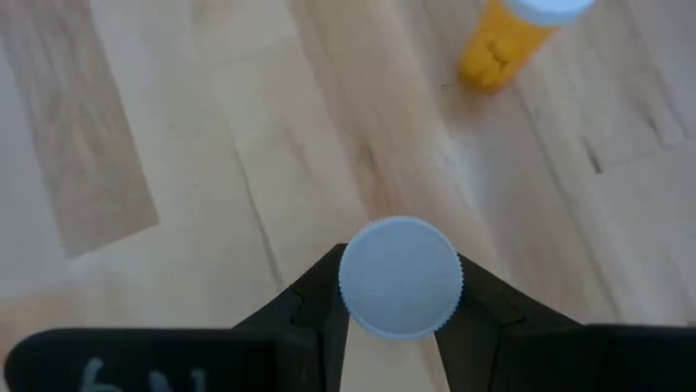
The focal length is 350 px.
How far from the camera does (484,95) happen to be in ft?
0.49

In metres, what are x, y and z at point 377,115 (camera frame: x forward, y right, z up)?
(0.152, 0.011, 0.035)

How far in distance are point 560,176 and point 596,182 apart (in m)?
0.01

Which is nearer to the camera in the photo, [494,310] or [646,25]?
[494,310]

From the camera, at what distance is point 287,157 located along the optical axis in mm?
154

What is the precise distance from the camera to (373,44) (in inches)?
6.08

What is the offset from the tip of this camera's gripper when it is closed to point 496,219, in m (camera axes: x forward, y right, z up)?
(0.035, 0.048, 0.010)

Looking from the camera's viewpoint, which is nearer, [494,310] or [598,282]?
[494,310]

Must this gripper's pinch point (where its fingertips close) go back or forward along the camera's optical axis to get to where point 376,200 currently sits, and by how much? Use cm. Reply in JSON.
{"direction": "forward", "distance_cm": 4.0}

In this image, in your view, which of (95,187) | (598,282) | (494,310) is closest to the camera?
(494,310)

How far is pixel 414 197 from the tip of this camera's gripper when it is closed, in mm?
46

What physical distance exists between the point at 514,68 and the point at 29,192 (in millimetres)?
217

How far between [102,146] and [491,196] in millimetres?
174

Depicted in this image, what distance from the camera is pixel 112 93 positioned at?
163 millimetres

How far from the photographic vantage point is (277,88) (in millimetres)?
156

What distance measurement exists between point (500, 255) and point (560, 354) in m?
0.10

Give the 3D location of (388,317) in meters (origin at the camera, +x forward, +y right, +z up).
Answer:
(0.076, 0.008, -0.026)

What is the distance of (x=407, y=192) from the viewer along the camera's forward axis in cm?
14.8

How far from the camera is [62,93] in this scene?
0.542 feet

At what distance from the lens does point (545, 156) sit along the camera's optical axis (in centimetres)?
14.4

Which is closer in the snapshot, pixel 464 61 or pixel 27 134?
pixel 464 61

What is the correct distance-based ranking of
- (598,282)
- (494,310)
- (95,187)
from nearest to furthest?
1. (494,310)
2. (598,282)
3. (95,187)

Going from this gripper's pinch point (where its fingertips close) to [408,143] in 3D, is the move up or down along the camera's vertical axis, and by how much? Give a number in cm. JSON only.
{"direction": "up", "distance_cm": 4.1}

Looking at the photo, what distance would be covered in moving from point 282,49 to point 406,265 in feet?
0.40

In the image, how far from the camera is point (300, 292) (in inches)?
2.84

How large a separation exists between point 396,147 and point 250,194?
66 millimetres

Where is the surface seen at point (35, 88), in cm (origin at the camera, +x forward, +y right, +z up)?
(16.7, -15.1, 5.2)
